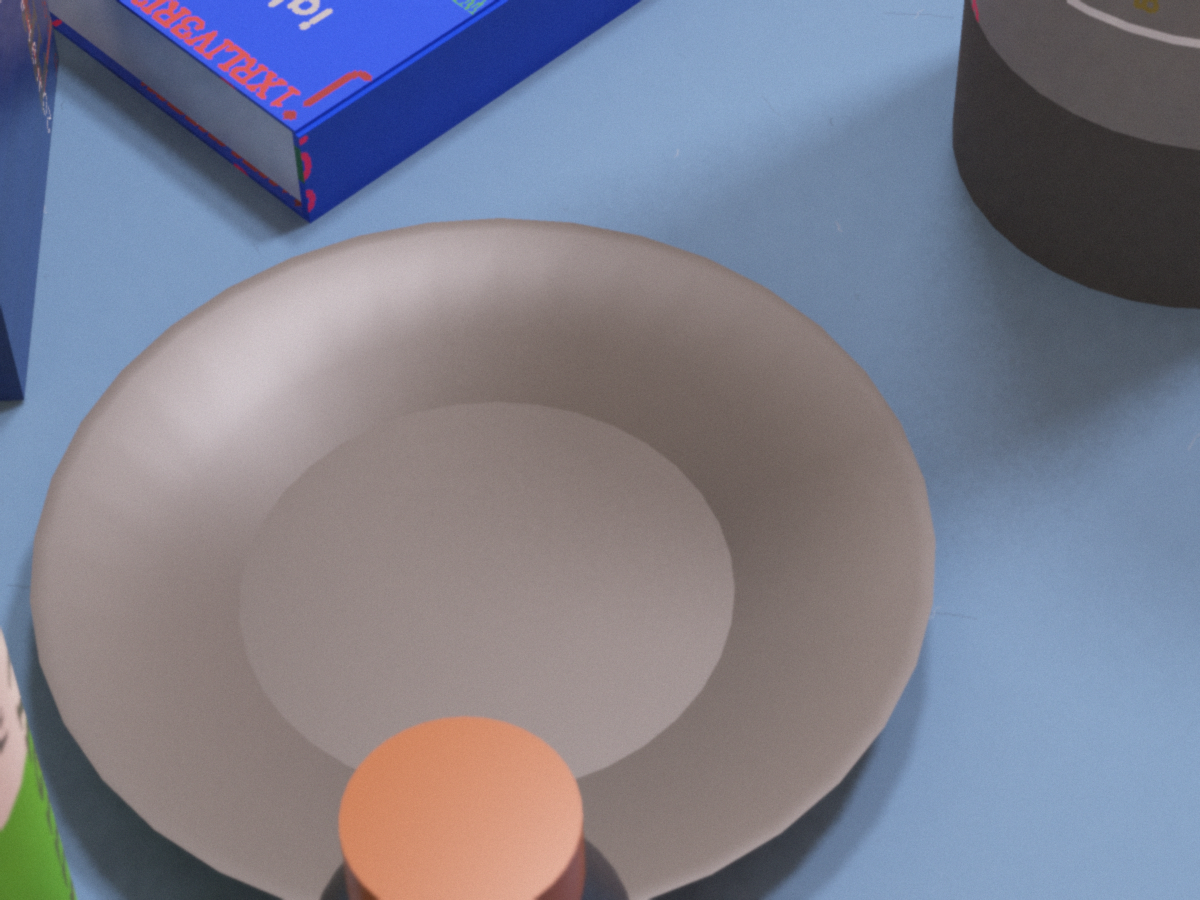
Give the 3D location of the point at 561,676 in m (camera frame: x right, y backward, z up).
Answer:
(-0.006, -0.495, -0.037)

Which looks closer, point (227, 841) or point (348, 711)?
point (227, 841)

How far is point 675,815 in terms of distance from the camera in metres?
0.466

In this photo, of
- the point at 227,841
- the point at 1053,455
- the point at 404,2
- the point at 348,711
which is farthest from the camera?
the point at 404,2

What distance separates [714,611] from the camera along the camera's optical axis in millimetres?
503

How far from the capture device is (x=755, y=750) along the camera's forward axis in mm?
474

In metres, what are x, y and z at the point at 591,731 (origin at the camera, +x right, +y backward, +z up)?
(-0.001, -0.487, -0.046)

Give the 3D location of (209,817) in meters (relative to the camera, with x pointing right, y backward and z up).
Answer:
(-0.060, -0.464, -0.057)

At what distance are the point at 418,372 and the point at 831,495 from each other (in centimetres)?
7.9

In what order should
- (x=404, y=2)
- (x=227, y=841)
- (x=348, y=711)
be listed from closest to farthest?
(x=227, y=841)
(x=348, y=711)
(x=404, y=2)

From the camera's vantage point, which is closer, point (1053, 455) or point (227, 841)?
point (227, 841)

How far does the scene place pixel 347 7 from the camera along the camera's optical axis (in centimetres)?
57.3

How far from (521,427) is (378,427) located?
0.083ft

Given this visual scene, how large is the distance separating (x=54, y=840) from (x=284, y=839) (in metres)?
0.073

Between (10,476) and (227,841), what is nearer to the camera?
(227,841)

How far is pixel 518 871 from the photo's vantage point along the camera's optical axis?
1.195 feet

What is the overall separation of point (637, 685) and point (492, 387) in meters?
0.069

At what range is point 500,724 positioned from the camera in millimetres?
378

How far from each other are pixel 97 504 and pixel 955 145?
0.594 feet

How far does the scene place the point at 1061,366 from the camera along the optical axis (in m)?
0.542

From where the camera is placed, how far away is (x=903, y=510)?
0.500 meters

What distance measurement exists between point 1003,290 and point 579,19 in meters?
0.105

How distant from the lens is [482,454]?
526 millimetres
